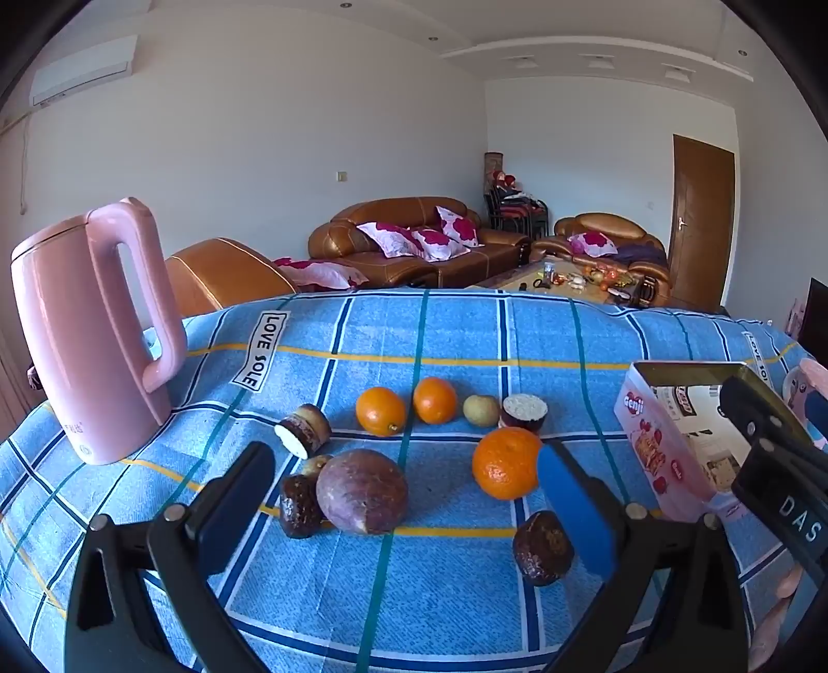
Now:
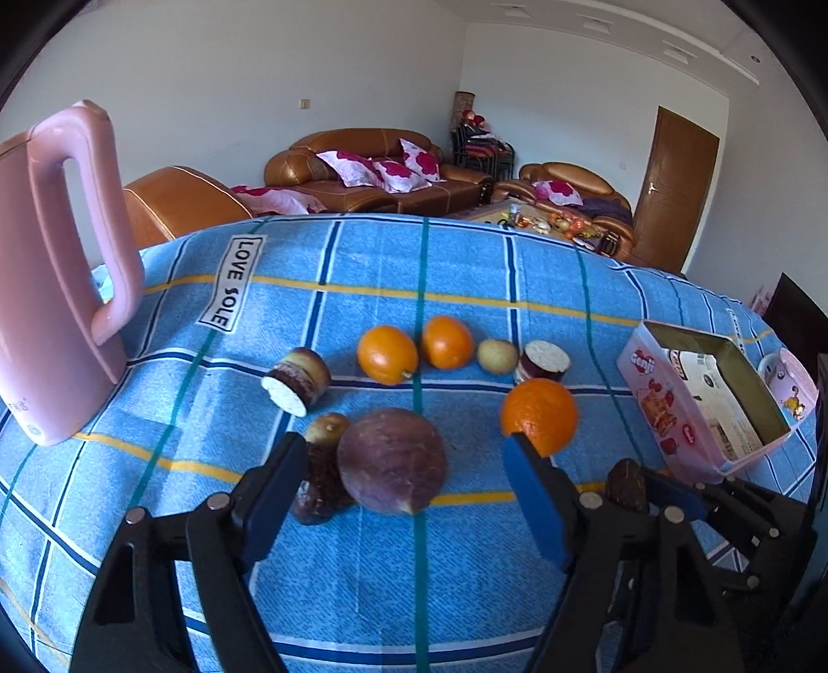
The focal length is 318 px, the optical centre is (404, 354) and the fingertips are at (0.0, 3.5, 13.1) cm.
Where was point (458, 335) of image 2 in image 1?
[442, 393]
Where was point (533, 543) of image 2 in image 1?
[488, 575]
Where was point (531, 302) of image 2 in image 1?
[522, 358]
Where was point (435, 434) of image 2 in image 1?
[393, 471]
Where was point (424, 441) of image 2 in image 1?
[379, 474]
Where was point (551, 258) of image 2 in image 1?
[544, 314]
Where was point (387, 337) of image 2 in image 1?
[377, 395]
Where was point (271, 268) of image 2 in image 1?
[293, 340]
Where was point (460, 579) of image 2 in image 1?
[411, 597]
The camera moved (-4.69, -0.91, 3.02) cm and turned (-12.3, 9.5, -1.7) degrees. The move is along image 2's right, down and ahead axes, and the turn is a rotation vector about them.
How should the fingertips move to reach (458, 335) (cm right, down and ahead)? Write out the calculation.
Same point in image 1: (442, 393)
Lens distortion: small
Corrected for the turn = (442, 393) rotated by (12.3, -9.5, 1.7) degrees = (389, 325)
Shift in x = 389 − 458 = -69 px
Pixels from centre = 389 − 404 = -15 px
Depth = (focal length × move right − pixels from centre × move ahead) ÷ shift = (318 × (-4.69) − (-15) × 3.02) ÷ (-69) = (-1491.42 − (-45.3)) ÷ (-69) = -1446.12 ÷ (-69) = 21.0 cm
Right of the camera = (x − centre x) × depth ÷ focal length = (458 − 404) × 21.0 ÷ 318 = 3.6 cm
Down from the camera = (y − centre y) × depth ÷ focal length = (335 − 354) × 21.0 ÷ 318 = -1.3 cm
Offset = (right, down, depth) − fingertips = (3.6, -1.3, 21.0) − (0.0, 3.5, 13.1) = (3.6, -4.8, 7.9) cm
Would the fingertips close on that exact spot? no
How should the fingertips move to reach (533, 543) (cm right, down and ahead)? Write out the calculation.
Same point in image 1: (488, 575)
Lens distortion: too large to triangulate
Depth by eye ≈ 12.8 cm
Right of the camera ≈ 6.4 cm
Down from the camera ≈ 9.4 cm
Offset = (right, down, depth) − fingertips = (6.4, 9.4, 12.8) − (0.0, 3.5, 13.1) = (6.4, 5.9, -0.3) cm
Would the fingertips close on that exact spot? no
